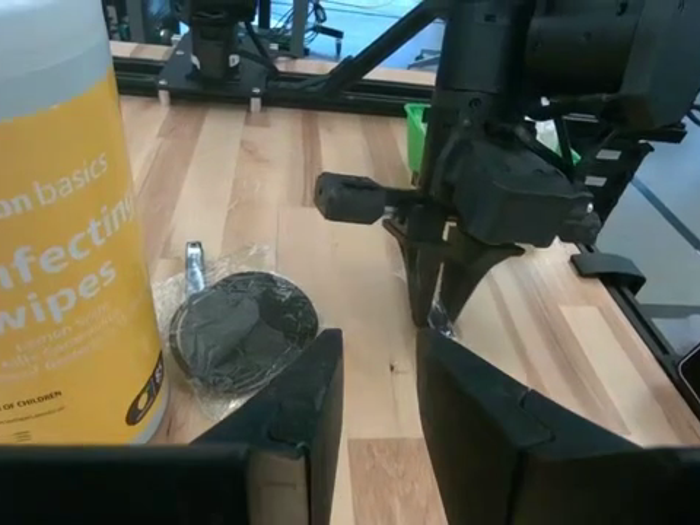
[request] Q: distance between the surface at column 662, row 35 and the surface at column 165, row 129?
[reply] Close to 18.1 inches.
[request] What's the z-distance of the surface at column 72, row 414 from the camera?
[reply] It's roughly 7.3 inches from the lens.
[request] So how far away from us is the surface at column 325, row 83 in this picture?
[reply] The depth is 23.2 inches.
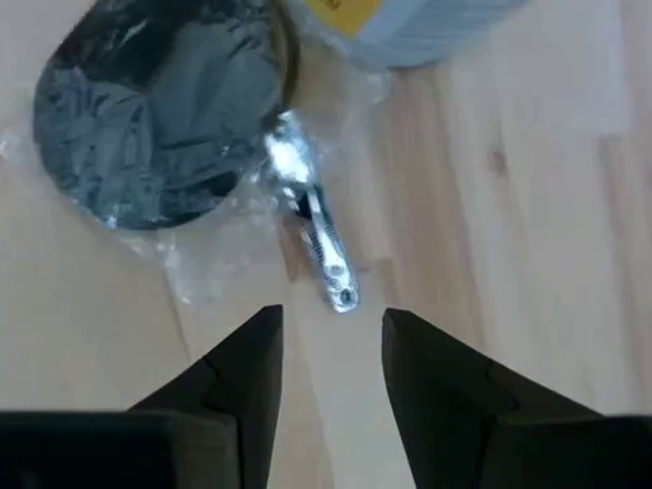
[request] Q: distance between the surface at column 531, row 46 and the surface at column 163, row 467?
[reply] Close to 8.7 inches.
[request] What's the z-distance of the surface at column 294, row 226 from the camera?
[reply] It's roughly 6.8 inches from the lens.
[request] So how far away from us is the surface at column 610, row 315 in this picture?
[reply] The depth is 8.7 inches.
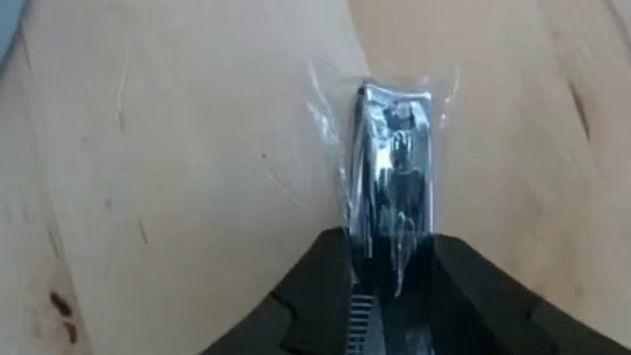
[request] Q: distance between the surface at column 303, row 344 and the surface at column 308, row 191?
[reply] Close to 1.4 inches.
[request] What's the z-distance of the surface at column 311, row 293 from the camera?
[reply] It's roughly 3.0 inches from the lens.
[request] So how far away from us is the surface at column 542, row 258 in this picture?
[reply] The depth is 3.8 inches.
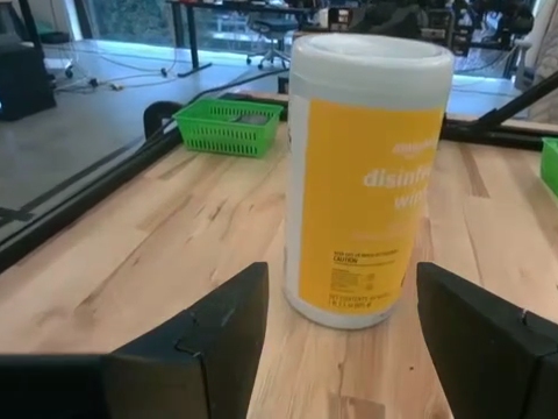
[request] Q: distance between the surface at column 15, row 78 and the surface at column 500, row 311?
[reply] Close to 155.6 inches.
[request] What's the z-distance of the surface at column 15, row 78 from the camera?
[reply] It's roughly 126.5 inches from the lens.
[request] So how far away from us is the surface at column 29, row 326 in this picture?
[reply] The depth is 12.6 inches.
